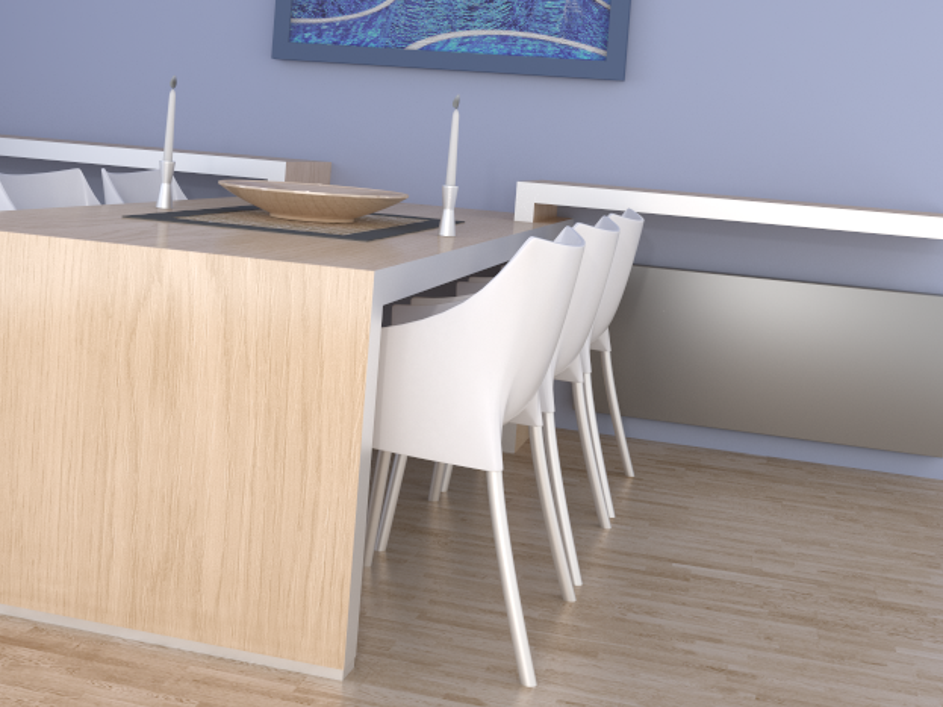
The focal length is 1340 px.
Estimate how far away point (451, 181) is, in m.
3.264
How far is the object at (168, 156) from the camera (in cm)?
349.6
